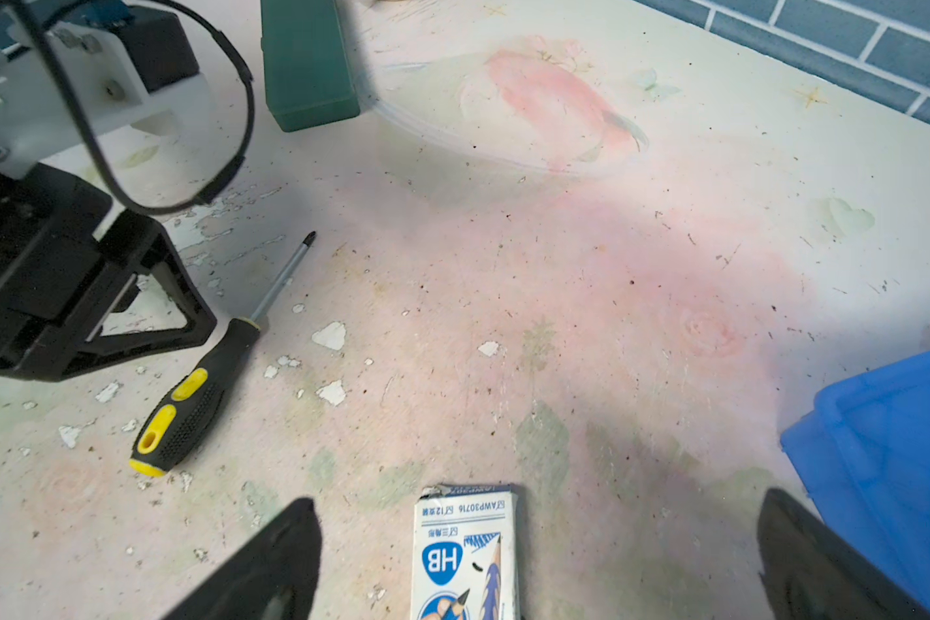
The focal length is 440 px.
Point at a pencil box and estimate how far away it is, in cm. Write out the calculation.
Position in the image: (468, 565)
Endpoints: (412, 563), (516, 563)
Apparent size = 516 - 412 = 104 px
Actual size ≈ 4.8 cm
Distance from the camera = focal length × actual size / apparent size = 440 × 4.8 / 104 = 20.3 cm
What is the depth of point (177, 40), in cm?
19.8
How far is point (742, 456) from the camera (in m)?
0.247
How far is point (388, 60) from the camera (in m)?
0.433
